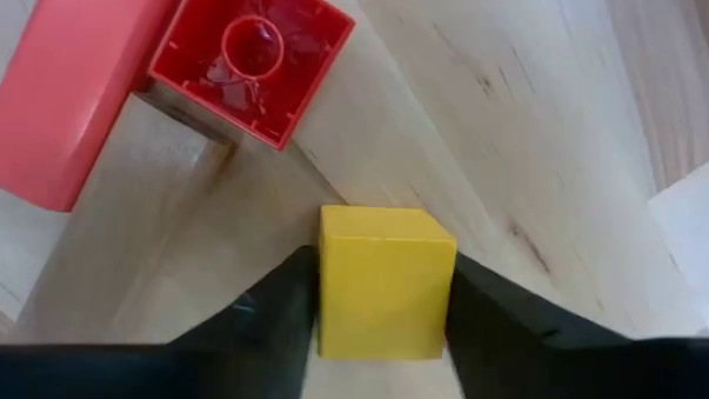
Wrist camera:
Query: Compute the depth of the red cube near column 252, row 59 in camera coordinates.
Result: 8.1 centimeters
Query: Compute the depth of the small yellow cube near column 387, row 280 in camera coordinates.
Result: 8.6 centimeters
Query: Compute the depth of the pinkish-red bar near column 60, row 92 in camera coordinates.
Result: 8.3 centimeters
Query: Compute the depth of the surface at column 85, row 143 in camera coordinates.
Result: 8.7 centimeters
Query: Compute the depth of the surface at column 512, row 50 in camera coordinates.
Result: 10.8 centimeters
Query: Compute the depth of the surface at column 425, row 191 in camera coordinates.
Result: 11.4 centimeters
